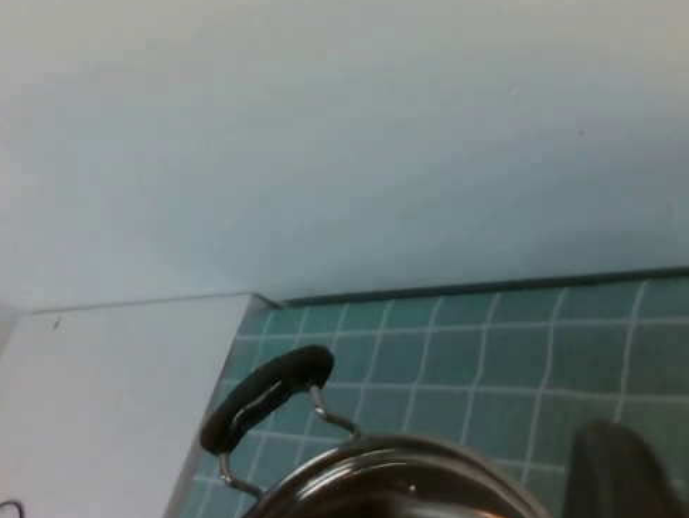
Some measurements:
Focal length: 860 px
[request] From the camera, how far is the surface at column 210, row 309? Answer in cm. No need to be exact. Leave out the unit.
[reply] 82
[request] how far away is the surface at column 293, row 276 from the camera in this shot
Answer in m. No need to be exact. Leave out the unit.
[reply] 0.68
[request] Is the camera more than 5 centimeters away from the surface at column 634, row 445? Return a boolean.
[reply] True
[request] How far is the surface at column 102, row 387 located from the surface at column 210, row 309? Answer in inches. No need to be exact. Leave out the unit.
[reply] 7
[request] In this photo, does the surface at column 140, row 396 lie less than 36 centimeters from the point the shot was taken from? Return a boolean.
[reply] False
